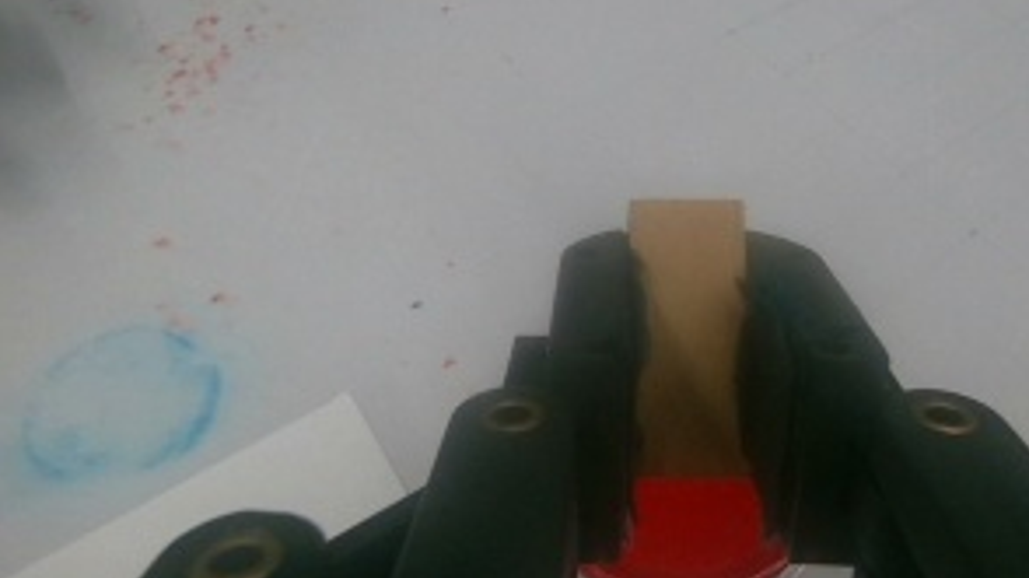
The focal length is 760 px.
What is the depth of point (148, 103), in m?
0.26
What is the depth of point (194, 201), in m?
0.24
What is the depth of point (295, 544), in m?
0.06
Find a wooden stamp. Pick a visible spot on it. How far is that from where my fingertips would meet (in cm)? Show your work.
Where the fingertips would meet: pixel (681, 335), depth ≈ 11.2 cm
Wooden stamp: pixel (687, 317), depth ≈ 10.0 cm
Ahead = object depth − fingertip depth = 10.0 − 11.2 = -1.2 cm
Right of the fingertips ≈ 0.0 cm
Down from the fingertips ≈ -0.3 cm
Total distance = √(ahead² + right² + down²) = √((-1.2)² + 0.0² + (-0.3)²) = 1.2 cm
